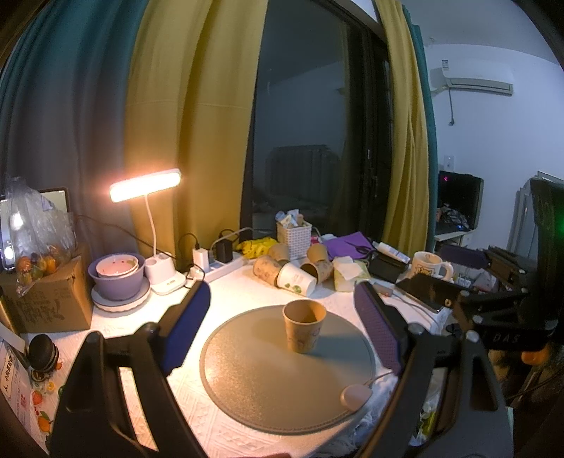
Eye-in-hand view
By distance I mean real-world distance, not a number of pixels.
(1) How far is the spot at pixel column 282, row 335 away from the spot at pixel column 325, row 185?
Solution: 94.3 centimetres.
(2) Check whether the distance from the camera to the spot at pixel column 357, row 156 exceeds 60 centimetres.
Solution: Yes.
(3) how far is it the spot at pixel column 116, row 340 to the spot at pixel column 357, row 156
Solution: 140.4 centimetres.
(4) For this image, is the spot at pixel column 404, row 192 less than 300 centimetres away from the camera?
Solution: Yes.
(5) Find how much deeper the spot at pixel column 325, row 185 is than the spot at pixel column 116, row 340 in this image.
Solution: 111.8 centimetres.
